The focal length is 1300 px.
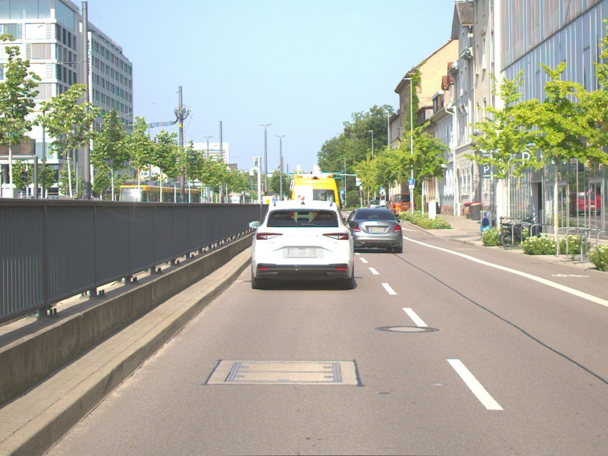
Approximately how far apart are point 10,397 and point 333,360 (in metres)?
4.42

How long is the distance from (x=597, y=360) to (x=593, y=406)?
9.66ft

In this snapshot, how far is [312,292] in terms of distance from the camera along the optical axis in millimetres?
21800

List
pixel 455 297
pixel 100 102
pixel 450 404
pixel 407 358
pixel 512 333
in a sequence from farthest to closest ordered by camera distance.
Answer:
1. pixel 100 102
2. pixel 455 297
3. pixel 512 333
4. pixel 407 358
5. pixel 450 404

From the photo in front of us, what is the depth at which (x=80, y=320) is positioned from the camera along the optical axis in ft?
36.6

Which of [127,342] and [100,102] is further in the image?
[100,102]

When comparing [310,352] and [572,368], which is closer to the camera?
[572,368]

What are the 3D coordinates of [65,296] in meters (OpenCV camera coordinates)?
(-2.10, 0.60, 11.50)

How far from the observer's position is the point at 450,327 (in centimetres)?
1586

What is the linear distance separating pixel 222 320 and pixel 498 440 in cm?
846

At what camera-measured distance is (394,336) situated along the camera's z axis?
1471 centimetres

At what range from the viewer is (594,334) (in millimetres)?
15207

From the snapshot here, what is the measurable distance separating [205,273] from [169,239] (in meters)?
3.33

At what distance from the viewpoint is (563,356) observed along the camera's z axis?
12856 mm

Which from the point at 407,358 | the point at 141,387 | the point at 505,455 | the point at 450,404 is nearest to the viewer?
the point at 505,455

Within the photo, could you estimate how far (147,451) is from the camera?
7.93 meters

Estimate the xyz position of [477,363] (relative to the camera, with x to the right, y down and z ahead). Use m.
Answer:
(1.65, 1.28, 12.33)

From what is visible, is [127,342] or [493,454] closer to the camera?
[493,454]

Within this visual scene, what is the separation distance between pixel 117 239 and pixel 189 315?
1.69 meters

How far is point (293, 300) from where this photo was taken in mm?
19992

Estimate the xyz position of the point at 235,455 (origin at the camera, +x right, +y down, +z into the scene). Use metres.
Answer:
(-0.41, 1.35, 7.79)

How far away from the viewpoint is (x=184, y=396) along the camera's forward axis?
10.2 metres

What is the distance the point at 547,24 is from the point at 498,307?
156 ft
